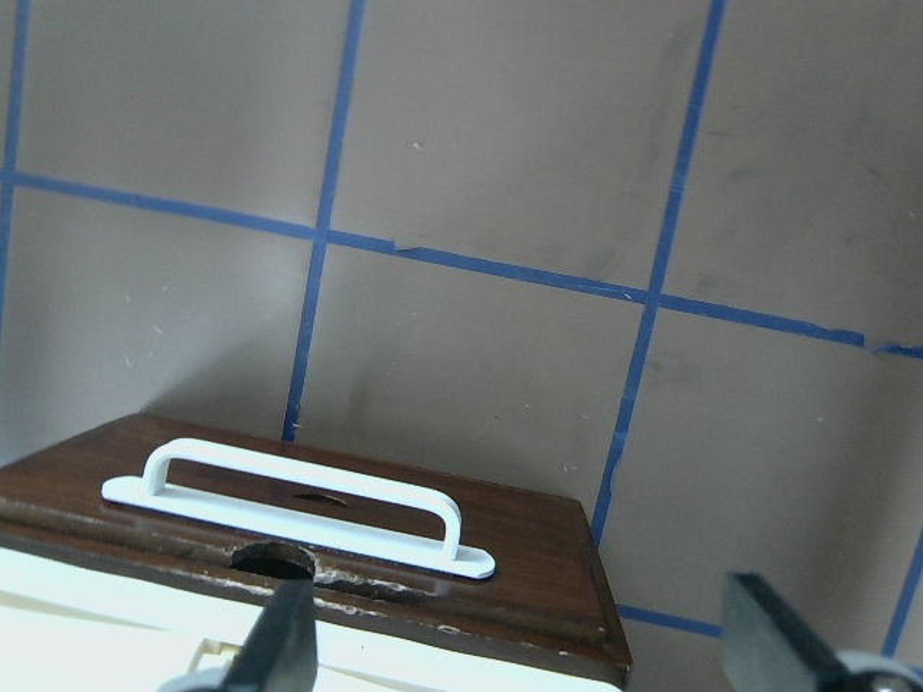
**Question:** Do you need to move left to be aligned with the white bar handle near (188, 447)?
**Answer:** yes

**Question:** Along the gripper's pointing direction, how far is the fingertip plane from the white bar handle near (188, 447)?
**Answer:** The forward distance from the fingertips along the tool axis to the white bar handle near (188, 447) is 18.7 centimeters.

